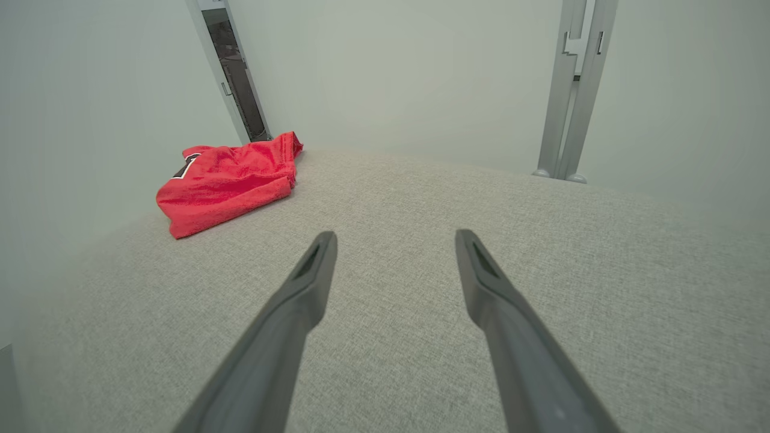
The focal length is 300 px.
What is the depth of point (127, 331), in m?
0.247
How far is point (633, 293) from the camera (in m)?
0.198
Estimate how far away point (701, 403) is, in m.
0.139
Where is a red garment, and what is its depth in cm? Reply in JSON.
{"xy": [231, 179], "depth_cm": 38.3}
